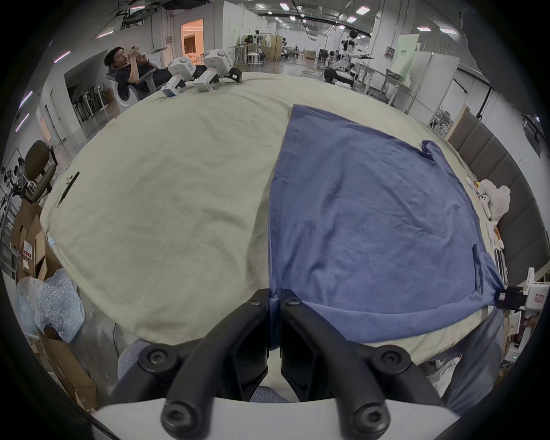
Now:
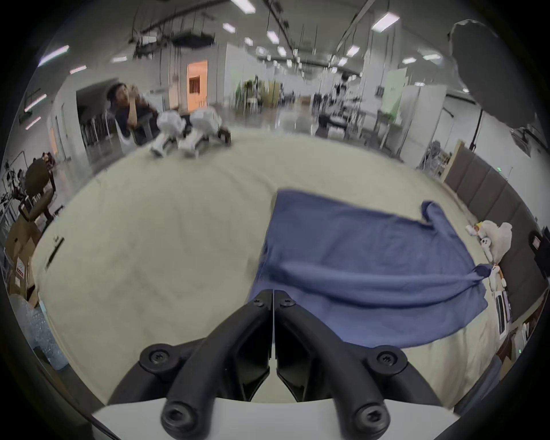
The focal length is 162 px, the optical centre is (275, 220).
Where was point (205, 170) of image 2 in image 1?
[223, 96]
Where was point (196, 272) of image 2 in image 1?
[227, 149]
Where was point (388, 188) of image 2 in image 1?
[391, 124]
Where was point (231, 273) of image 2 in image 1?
[259, 148]
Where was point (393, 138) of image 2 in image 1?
[401, 100]
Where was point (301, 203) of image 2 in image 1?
[314, 114]
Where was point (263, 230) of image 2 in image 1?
[284, 126]
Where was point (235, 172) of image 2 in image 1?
[252, 97]
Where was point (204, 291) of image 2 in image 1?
[236, 159]
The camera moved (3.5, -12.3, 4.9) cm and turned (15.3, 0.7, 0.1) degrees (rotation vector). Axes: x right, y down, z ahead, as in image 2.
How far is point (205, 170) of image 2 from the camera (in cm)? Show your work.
In image 1: (223, 96)
Lens distortion: too large to triangulate
Estimated depth ≈ 43.7 cm
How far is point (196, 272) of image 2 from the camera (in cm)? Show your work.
In image 1: (227, 149)
Lens distortion: too large to triangulate
Estimated depth ≈ 21.1 cm
